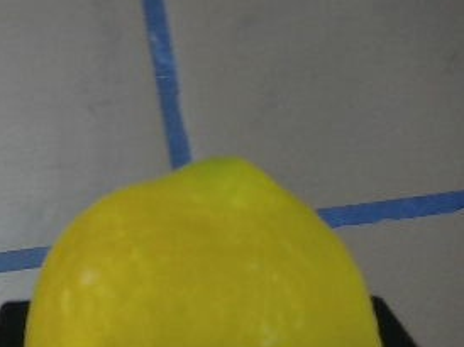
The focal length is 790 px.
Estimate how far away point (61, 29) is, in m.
0.35
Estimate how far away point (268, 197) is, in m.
0.15
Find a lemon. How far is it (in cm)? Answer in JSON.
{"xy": [202, 325], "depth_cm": 12.5}
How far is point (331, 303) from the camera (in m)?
0.13
